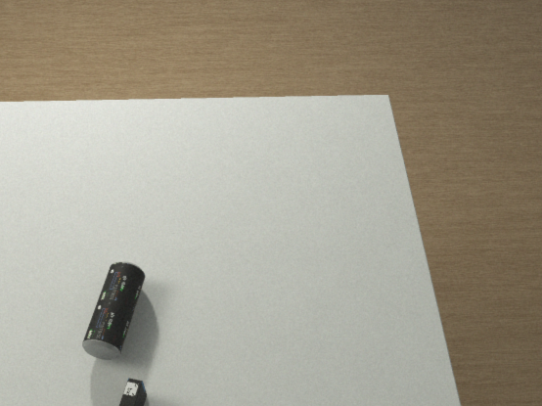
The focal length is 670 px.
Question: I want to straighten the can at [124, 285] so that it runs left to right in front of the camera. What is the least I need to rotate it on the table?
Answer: 81°

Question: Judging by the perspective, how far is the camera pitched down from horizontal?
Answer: 52°

